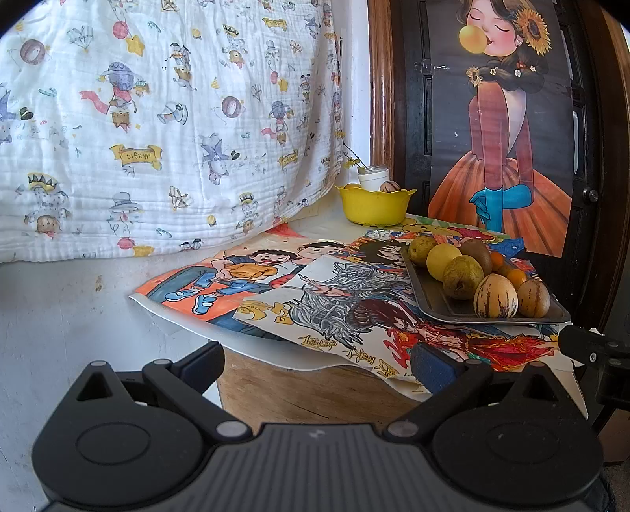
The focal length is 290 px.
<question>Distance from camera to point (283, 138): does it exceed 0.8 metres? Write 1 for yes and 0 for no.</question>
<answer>0</answer>
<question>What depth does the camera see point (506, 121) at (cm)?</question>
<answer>79.0 centimetres</answer>
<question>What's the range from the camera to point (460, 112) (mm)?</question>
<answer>854 millimetres</answer>
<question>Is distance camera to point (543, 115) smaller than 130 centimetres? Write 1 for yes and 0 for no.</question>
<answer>1</answer>
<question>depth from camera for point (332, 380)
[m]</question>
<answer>0.236 metres</answer>
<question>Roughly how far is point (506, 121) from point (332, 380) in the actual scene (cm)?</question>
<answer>108.3 centimetres</answer>
